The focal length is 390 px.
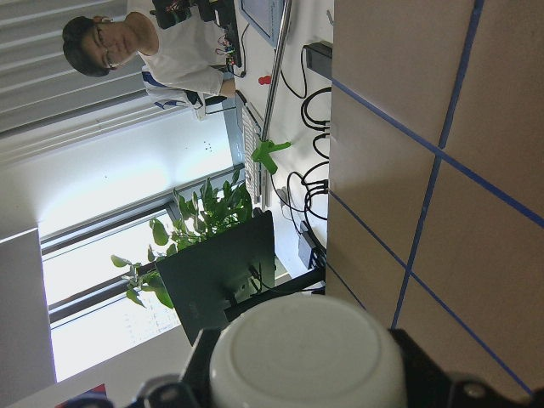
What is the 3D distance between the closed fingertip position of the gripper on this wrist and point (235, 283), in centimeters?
97.6

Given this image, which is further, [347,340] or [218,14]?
[218,14]

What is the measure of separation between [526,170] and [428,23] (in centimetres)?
18.9

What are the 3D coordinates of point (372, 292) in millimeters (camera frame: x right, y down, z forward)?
(200, 191, 821)

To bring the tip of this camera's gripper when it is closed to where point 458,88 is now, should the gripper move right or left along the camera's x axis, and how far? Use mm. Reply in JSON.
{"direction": "right", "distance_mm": 189}

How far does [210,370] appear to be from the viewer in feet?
0.390

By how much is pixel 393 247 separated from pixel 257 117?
67.5cm

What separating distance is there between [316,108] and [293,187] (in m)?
0.372

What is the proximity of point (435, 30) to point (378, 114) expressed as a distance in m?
0.160

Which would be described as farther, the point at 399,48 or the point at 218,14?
the point at 218,14

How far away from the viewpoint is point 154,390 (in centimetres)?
10.8

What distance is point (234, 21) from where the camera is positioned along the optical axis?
3.613 feet

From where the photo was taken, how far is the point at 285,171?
118.4cm

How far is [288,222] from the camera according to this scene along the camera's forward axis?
4.346 feet

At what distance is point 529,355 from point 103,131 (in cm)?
341.2

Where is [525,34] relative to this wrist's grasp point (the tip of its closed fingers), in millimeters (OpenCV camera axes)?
(209, -207, 184)

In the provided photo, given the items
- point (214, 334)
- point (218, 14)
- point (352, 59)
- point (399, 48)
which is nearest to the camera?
point (214, 334)

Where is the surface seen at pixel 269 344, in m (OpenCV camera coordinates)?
(-0.002, 0.044, 0.122)

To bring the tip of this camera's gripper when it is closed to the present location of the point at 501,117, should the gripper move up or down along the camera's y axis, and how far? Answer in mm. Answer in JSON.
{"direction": "up", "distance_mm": 145}

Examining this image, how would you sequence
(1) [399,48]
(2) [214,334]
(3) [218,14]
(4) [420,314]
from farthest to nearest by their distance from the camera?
(3) [218,14] > (4) [420,314] > (1) [399,48] > (2) [214,334]

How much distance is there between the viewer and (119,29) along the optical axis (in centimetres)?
129.7

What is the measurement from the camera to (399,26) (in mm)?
471

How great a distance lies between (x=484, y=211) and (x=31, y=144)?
11.428ft

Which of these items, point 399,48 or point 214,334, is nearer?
point 214,334

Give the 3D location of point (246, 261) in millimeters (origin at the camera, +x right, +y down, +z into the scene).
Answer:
(-84, 165, 1082)

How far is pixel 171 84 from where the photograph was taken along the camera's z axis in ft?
5.124

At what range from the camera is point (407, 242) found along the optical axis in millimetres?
634
